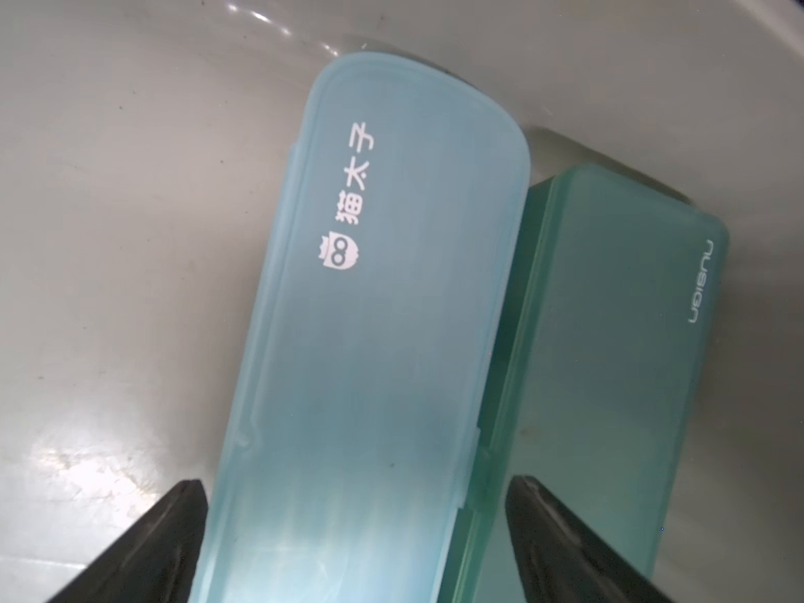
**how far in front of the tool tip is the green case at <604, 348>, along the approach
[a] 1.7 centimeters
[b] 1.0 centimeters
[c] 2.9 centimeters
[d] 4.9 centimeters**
c

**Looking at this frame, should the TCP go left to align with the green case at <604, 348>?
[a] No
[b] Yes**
a

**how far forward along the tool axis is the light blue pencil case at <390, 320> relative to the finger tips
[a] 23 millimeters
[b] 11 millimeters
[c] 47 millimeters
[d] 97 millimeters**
a

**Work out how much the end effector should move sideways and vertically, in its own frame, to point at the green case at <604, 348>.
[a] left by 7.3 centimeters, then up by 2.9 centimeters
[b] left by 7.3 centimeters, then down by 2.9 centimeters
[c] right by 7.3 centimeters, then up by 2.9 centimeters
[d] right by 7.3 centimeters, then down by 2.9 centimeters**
c

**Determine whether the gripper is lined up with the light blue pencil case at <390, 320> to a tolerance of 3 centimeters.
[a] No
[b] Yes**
a

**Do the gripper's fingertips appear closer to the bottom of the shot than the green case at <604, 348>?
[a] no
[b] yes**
b

